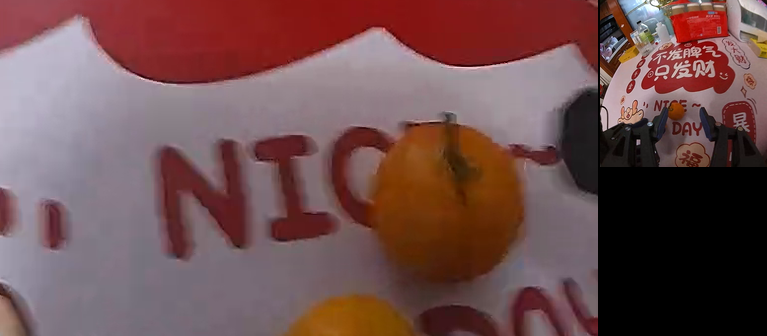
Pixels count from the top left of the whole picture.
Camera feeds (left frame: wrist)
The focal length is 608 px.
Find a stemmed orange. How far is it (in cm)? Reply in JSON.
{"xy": [447, 200], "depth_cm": 13.2}
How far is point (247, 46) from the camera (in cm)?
17.9
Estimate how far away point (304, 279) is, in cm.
15.0
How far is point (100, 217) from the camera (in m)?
0.146
